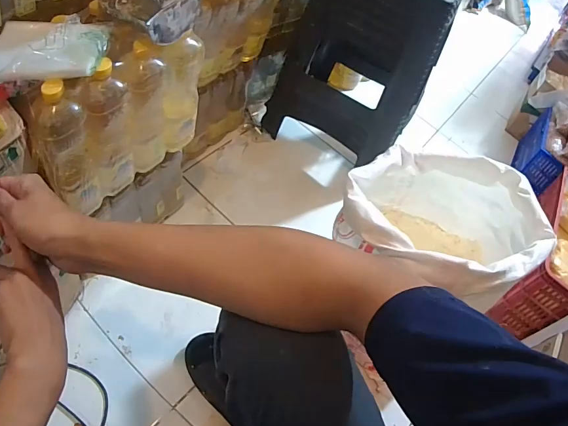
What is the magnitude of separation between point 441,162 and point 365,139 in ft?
1.069

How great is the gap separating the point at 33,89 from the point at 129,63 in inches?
5.67

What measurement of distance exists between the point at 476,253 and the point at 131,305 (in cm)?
74.4

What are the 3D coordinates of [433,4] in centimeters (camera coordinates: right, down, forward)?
(28.5, -41.3, 67.7)

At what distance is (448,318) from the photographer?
9.77 inches

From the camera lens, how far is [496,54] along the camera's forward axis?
179.7cm

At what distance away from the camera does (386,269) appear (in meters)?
0.291

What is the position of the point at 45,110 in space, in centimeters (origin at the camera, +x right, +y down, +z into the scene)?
(-30.4, -11.8, 42.7)

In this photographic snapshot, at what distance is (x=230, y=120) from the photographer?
105.3 centimetres

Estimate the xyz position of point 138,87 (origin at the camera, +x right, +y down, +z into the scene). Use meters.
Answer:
(-0.211, -0.170, 0.523)

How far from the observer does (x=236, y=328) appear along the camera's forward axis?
13.08 inches

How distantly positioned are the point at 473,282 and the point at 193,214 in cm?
67.6

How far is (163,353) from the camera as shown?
755mm

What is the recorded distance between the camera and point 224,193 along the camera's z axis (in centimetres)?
98.8

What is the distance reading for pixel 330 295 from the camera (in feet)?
0.973

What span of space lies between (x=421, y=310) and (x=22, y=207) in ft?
1.079

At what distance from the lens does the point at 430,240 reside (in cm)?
84.8

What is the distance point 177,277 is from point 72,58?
31.5 cm
